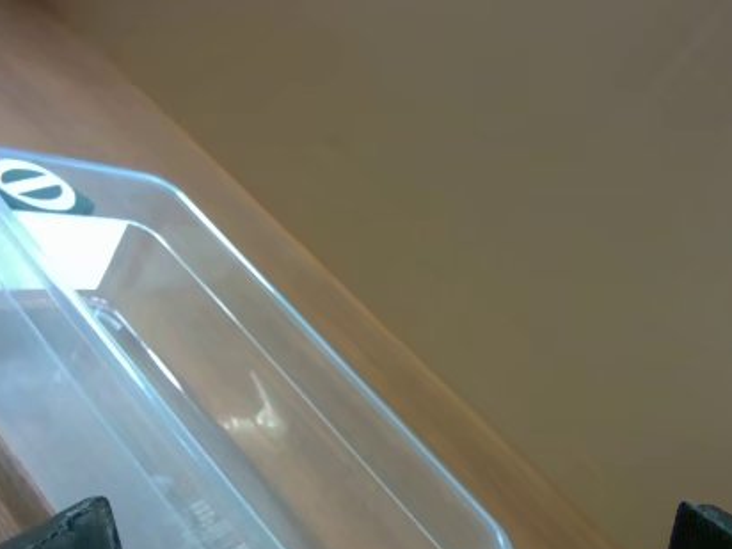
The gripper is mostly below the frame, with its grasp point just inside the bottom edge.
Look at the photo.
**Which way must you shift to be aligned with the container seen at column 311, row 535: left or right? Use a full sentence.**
The lateral correction needed for the container seen at column 311, row 535 is to the left.

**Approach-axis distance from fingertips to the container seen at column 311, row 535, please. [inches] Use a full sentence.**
Along the gripper's pointing direction, the container seen at column 311, row 535 lies ahead of the fingertips by 8in.

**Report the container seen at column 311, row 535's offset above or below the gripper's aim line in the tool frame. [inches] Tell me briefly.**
Move the gripper 8in down.

